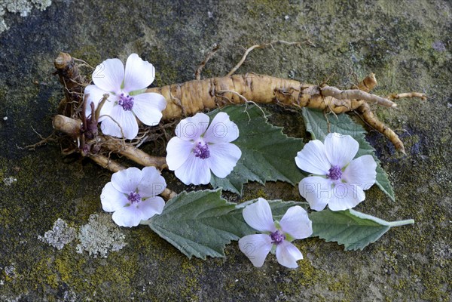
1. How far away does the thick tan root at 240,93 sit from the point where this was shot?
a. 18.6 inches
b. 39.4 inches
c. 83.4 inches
a. 18.6 inches
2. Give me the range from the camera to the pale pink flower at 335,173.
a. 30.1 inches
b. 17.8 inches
b. 17.8 inches
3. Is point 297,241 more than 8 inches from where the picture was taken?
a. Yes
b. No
a. Yes
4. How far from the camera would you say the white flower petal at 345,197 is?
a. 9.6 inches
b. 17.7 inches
b. 17.7 inches
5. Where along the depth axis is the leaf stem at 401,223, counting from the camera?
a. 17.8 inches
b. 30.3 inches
a. 17.8 inches
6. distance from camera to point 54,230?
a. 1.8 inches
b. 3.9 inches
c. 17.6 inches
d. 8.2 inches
c. 17.6 inches
